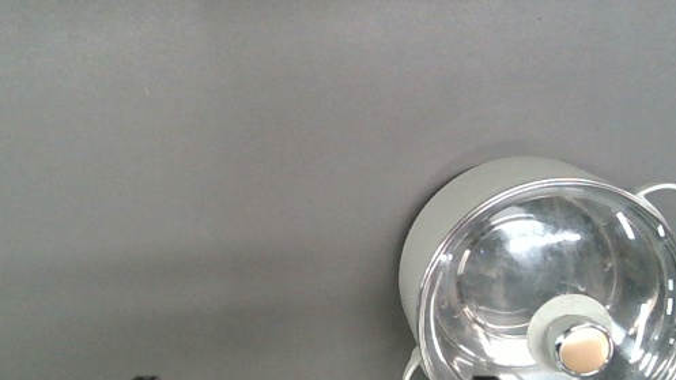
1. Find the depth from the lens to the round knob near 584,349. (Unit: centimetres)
approx. 39.4 cm
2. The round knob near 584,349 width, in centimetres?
approx. 4.3 cm
